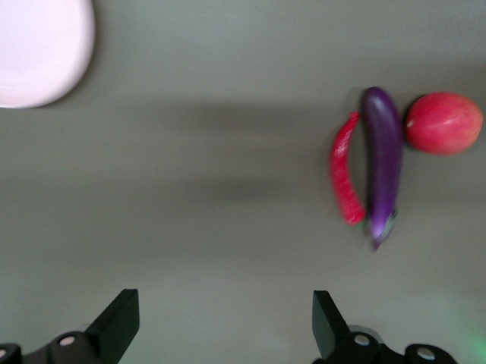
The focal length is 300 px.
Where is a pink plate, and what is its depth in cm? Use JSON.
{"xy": [46, 34], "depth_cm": 30.3}
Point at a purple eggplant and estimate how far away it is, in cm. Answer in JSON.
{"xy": [380, 113], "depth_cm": 34.9}
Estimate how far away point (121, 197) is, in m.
0.394
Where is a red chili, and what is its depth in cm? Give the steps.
Position in the image: (353, 211)
Edge pixels: (344, 125), (350, 223)
Apparent size = sqrt((350 - 344)^2 + (223 - 125)^2) = 98 px
Actual size: about 13.8 cm
Distance from the camera = focal length * actual size / apparent size = 300 * 13.8 / 98 = 42.2 cm
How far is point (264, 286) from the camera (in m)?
0.480
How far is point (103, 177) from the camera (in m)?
0.381
